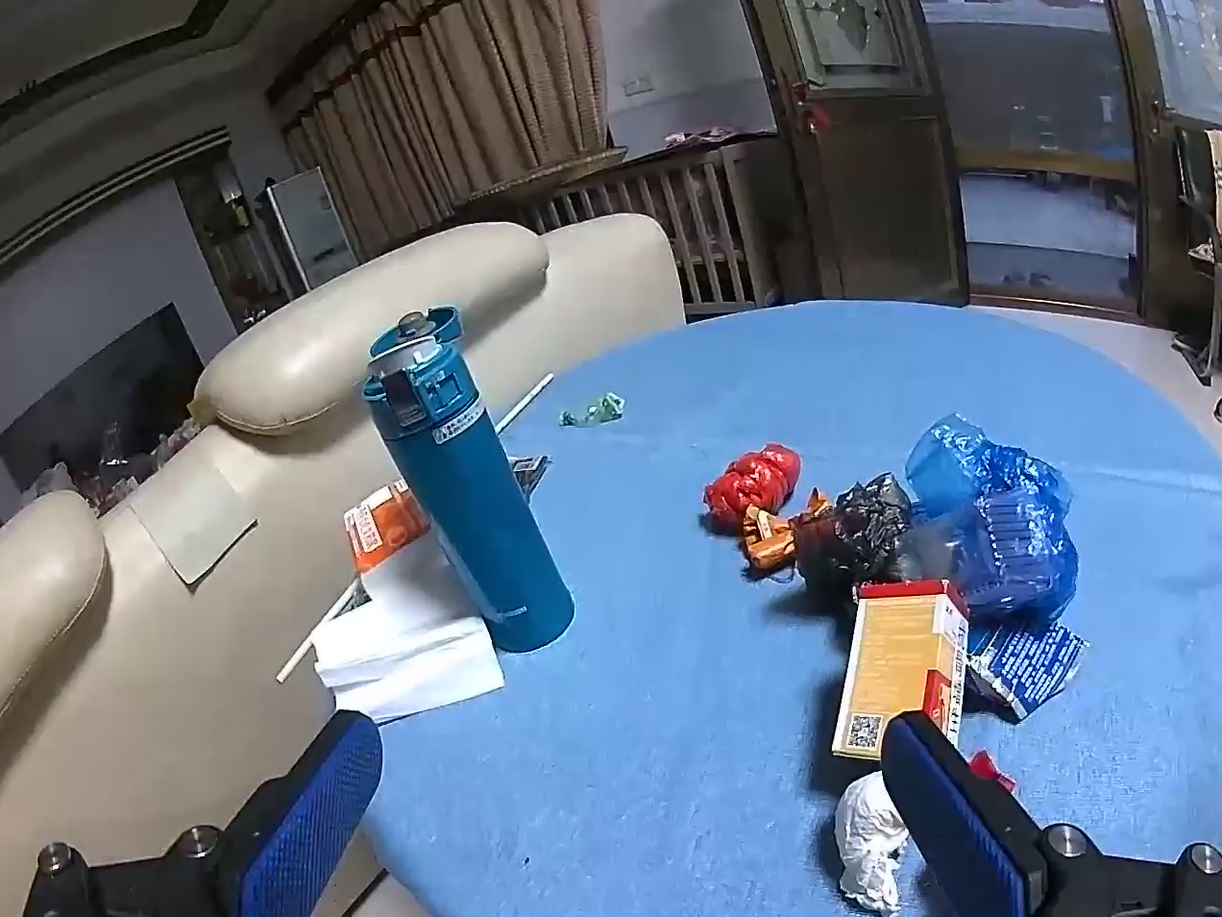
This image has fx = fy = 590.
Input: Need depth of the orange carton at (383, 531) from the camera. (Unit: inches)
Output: 18.7 in
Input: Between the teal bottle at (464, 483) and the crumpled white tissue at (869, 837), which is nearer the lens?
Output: the crumpled white tissue
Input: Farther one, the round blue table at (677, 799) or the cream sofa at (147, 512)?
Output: the cream sofa
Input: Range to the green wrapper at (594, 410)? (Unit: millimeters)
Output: 708 mm
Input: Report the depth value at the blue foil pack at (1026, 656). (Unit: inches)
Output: 10.7 in
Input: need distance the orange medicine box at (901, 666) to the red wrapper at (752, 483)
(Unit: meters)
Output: 0.217 m
